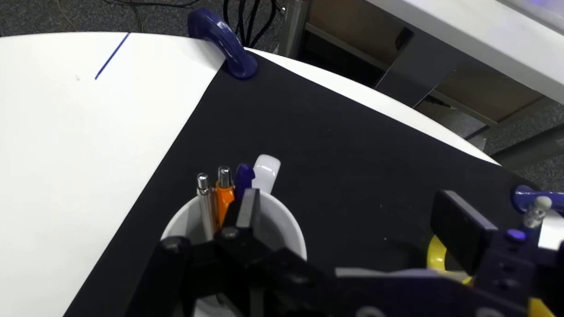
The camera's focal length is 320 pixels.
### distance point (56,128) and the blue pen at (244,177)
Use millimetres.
It comes to 227 millimetres.

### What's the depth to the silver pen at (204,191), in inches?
7.1 inches.

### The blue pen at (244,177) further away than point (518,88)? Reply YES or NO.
NO

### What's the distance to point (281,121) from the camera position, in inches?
12.9 inches or so.

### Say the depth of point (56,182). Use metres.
Depth: 0.284 metres.

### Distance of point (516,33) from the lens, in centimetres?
It's roughly 37.6 centimetres from the lens.

